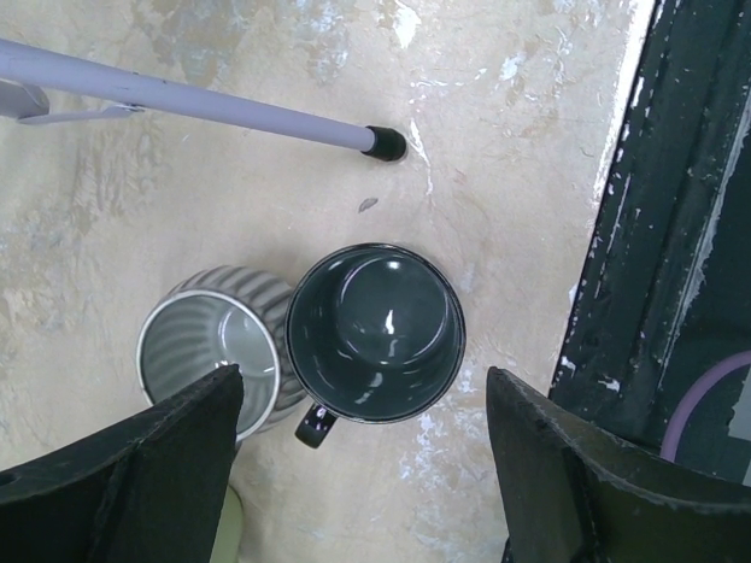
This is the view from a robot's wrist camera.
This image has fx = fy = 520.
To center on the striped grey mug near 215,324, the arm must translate left.
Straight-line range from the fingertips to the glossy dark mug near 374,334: 187 mm.
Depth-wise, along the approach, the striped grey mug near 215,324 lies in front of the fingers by 135 mm.
